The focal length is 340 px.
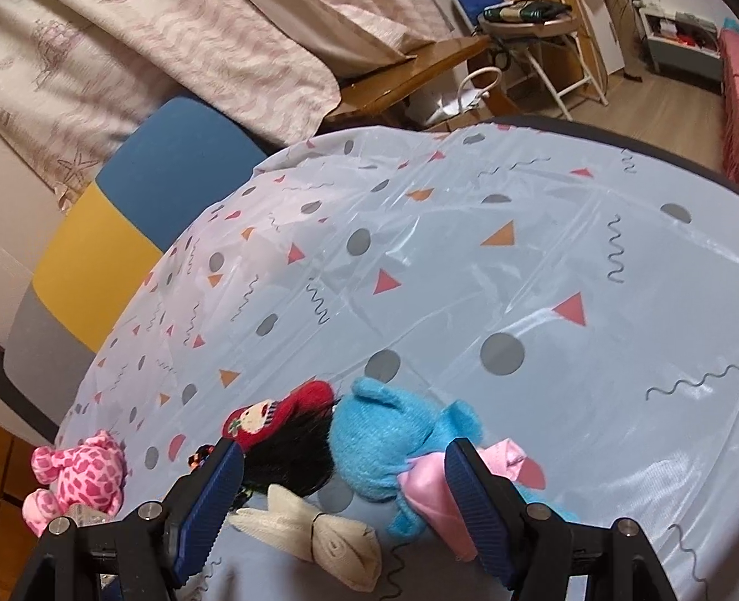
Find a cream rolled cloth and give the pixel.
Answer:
(317, 533)

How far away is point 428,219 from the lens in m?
0.333

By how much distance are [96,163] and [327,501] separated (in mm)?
1130

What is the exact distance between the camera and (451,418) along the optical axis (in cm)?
15.7

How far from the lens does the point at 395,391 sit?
0.536 ft

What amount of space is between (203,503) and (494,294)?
9.18 inches

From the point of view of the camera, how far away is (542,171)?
300 millimetres

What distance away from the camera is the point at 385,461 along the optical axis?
0.511ft

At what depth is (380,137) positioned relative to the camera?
0.538 metres

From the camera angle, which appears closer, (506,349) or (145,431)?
(506,349)

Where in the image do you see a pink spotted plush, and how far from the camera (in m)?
[79,474], 0.266 m

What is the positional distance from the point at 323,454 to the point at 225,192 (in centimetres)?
77.6

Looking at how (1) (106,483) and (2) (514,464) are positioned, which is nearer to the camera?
(2) (514,464)

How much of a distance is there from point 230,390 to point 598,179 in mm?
435

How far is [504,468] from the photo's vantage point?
5.21 inches

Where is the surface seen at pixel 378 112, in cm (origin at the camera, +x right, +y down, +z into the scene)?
(2.7, -41.5, 66.8)

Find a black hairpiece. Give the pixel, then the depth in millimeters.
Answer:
[290, 461], 217 millimeters

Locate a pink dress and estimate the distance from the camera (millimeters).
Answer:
(437,499), 139 millimeters

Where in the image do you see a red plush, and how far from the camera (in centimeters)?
[273,413], 24.2 centimeters

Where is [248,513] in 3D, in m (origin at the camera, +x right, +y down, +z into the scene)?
(-0.079, 0.139, 0.181)

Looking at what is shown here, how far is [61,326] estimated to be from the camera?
2.258 ft

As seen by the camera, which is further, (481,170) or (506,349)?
(481,170)
